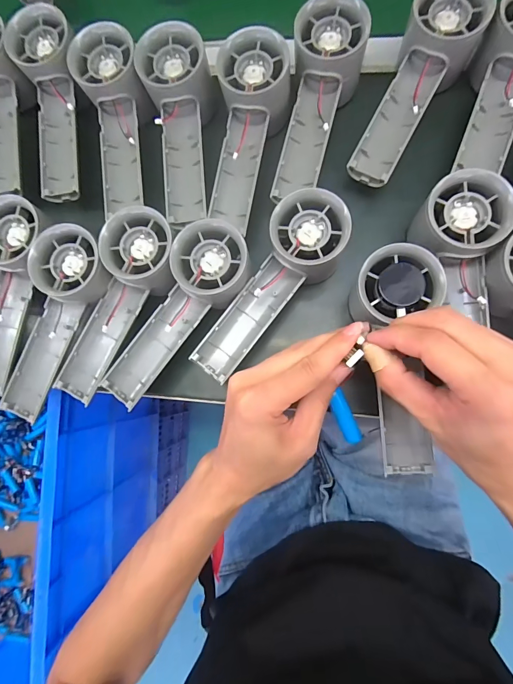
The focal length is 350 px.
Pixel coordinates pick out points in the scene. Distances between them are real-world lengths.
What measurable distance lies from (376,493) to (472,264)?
264 millimetres

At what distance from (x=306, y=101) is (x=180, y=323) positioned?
21.5 cm

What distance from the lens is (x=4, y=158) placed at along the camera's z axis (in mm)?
331

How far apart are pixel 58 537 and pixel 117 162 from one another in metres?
0.431

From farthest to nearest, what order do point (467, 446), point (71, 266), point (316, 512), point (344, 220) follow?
point (316, 512), point (71, 266), point (344, 220), point (467, 446)

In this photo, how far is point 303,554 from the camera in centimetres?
36.5

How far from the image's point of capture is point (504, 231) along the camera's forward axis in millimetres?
242

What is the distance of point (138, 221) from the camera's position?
10.97 inches

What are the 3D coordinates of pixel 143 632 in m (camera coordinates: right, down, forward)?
(-0.090, 0.231, 0.282)

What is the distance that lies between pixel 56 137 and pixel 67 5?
155 millimetres

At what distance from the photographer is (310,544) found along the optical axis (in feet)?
1.219

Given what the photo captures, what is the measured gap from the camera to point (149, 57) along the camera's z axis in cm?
29.0

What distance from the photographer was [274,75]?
278mm

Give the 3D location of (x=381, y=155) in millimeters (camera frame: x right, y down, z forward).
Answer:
(102, -151, 287)

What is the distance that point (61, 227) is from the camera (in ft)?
0.898

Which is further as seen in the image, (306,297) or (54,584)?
(54,584)

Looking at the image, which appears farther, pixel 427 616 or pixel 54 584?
pixel 54 584

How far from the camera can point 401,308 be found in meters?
0.248

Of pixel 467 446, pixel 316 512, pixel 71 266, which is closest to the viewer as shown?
pixel 467 446

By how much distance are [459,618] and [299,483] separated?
7.29 inches

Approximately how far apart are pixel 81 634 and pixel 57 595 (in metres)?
0.188

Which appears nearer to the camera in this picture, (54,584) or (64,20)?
(64,20)

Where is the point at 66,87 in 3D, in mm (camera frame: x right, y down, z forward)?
(-169, -227, 316)
